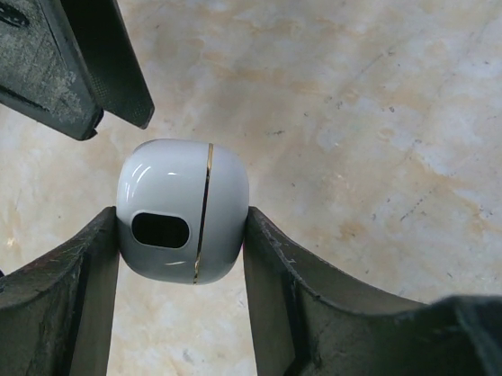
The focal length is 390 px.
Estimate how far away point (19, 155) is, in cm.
33.6
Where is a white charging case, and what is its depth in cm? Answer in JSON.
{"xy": [182, 211], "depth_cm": 12.1}
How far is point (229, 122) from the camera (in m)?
0.26
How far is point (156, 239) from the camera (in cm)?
12.6
